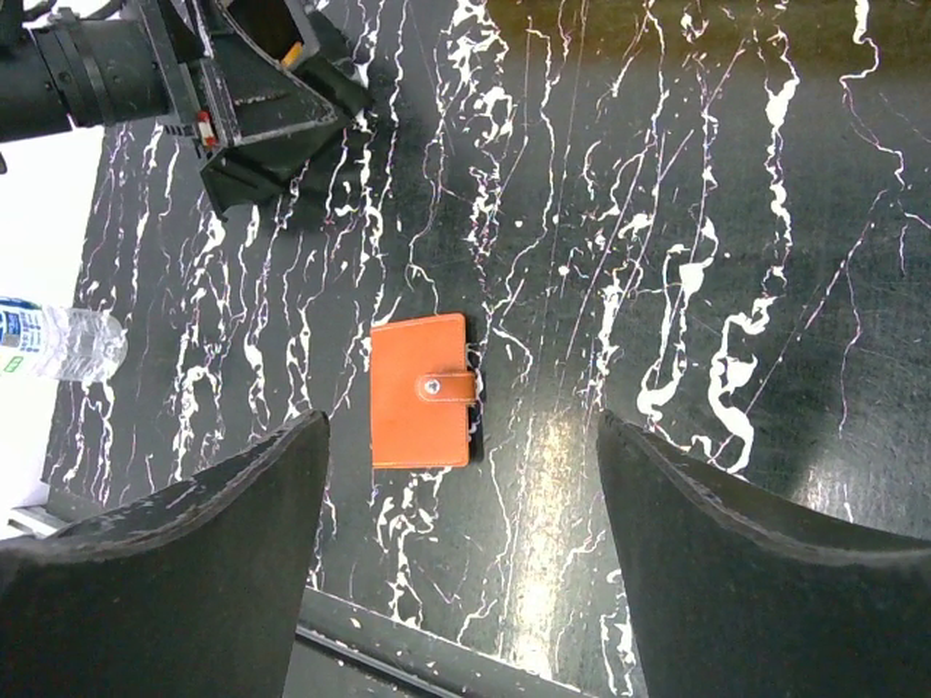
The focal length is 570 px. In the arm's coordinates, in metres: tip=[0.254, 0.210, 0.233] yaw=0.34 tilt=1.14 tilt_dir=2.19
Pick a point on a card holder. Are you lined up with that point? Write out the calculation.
Card holder: pixel (419, 393)
Spot straight below the gripper: (655, 448)
Offset right in the picture ~ -0.146 m
Offset up in the picture ~ 0.039 m
Picture right, in the arm's axes = (cos(yaw), sin(yaw)) = (cos(0.34), sin(0.34)) = (0.943, 0.333)
Picture up, in the arm's axes = (-sin(yaw), cos(yaw)) = (-0.333, 0.943)
Move = offset right * picture right + offset up * picture up = -0.146 * (0.943, 0.333) + 0.039 * (-0.333, 0.943) = (-0.151, -0.012) m
Target = tip + move = (0.254, 0.210) + (-0.151, -0.012) = (0.103, 0.198) m
Length of the move = sqrt((-0.151)**2 + (-0.012)**2) = 0.151 m
Lined up (within 0.02 m)? 0.151 >= 0.02, so no
